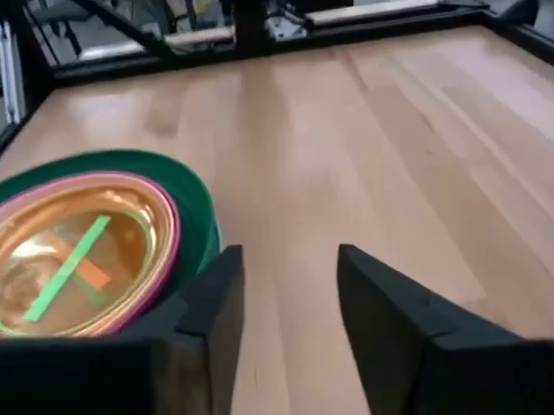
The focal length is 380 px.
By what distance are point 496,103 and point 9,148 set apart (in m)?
0.595

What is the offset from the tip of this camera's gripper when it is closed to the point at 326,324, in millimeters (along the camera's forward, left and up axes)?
(141, -29, -60)

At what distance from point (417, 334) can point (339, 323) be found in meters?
0.192

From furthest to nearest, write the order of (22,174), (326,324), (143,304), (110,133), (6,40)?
(6,40), (110,133), (22,174), (326,324), (143,304)

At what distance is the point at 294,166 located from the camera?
14.97 inches

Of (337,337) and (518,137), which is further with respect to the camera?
(518,137)

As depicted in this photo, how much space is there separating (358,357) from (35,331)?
0.225 m

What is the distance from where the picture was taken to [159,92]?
21.17 inches

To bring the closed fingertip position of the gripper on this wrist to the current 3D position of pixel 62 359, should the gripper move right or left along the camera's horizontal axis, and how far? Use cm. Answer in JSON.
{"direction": "left", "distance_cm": 2.3}

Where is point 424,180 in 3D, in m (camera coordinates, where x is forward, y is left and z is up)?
(0.351, -0.133, 0.025)

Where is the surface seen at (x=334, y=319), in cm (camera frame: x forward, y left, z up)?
(25.3, -3.7, -7.5)

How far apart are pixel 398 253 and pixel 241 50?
44.2cm

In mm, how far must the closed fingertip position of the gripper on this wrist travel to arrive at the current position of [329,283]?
172

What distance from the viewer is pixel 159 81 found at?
57.0cm

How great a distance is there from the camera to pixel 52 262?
27.2 cm

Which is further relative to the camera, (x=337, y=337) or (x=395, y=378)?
(x=337, y=337)

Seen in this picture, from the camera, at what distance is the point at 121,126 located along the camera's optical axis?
18.67 inches

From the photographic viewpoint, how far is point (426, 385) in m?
0.065

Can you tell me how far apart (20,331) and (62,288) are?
3.6 cm

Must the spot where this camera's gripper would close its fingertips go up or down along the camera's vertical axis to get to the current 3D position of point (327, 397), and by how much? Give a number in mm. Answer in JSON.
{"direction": "down", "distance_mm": 91}

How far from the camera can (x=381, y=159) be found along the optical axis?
1.238ft

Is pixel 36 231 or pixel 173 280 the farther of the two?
pixel 36 231

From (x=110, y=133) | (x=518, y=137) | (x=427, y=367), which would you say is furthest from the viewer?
(x=110, y=133)

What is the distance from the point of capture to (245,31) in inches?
22.81

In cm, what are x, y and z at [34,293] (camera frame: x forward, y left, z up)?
(25.1, 17.0, -6.0)

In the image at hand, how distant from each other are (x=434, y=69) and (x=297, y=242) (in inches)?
14.01

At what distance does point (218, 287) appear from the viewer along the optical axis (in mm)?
77
